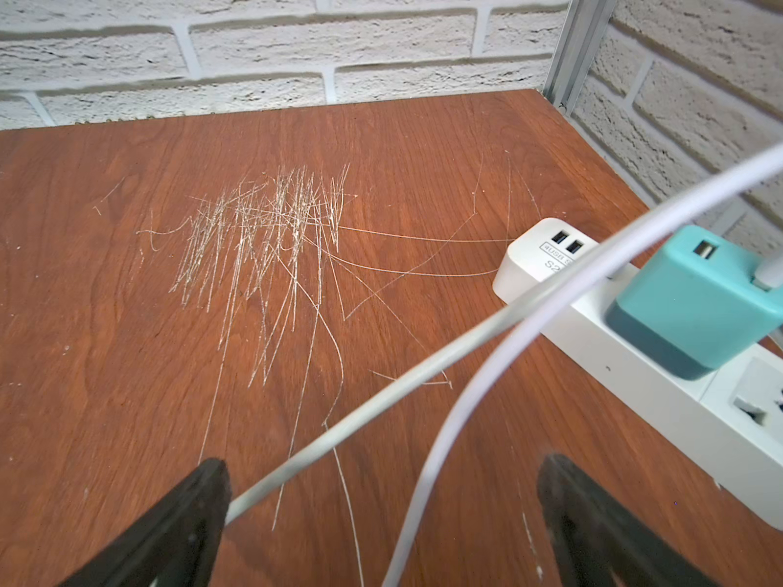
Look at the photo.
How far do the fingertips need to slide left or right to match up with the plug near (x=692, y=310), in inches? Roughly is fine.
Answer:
Lining my fingers up with the plug near (x=692, y=310) takes a sideways move of 5 inches to the right.
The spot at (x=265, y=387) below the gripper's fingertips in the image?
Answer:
No.
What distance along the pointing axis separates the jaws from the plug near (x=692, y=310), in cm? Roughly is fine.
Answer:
Measured along the approach axis, the fingertips are short of the plug near (x=692, y=310) by 5 centimetres.
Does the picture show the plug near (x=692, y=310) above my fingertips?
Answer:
Yes.
